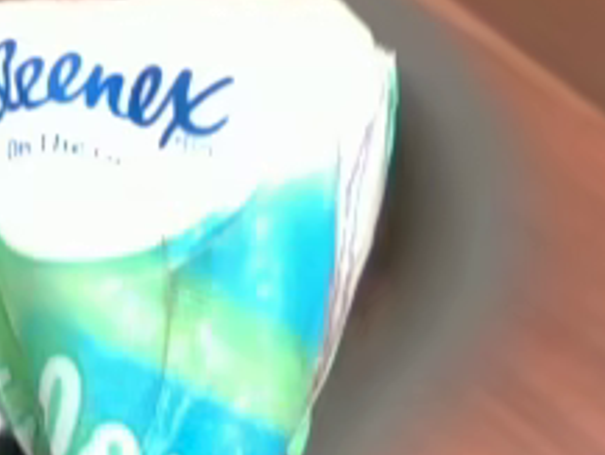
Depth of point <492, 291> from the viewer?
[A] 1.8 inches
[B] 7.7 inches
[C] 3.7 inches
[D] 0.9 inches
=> B
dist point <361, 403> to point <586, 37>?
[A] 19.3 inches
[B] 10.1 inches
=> A
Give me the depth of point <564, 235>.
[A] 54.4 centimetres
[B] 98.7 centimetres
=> A
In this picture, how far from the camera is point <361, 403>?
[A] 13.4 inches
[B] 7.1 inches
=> B
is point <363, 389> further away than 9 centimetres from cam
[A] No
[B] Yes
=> B
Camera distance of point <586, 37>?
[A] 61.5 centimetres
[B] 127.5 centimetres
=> A
